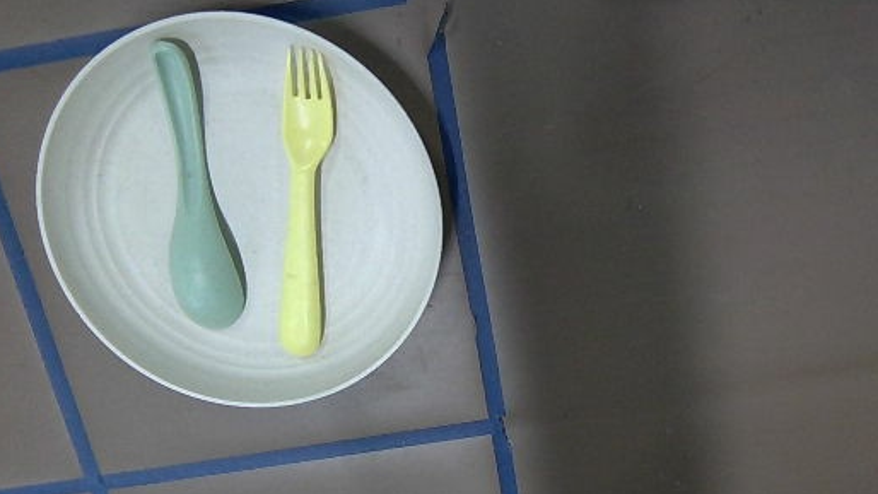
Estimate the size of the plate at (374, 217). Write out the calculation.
True size ~ 20.3 cm
Opposite edges: (90, 61), (386, 357)
Apparent size = sqrt((386 - 90)**2 + (357 - 61)**2) = 419 px
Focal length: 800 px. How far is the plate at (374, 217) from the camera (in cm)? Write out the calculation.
Distance = focal length * true size / apparent size = 800 * 20.3 / 419 = 38.8 cm
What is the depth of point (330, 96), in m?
0.398
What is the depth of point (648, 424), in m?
0.473
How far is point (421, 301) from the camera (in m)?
0.421
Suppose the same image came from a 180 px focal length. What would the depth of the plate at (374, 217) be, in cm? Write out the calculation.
Distance = focal length * true size / apparent size = 180 * 20.3 / 419 = 8.7 cm
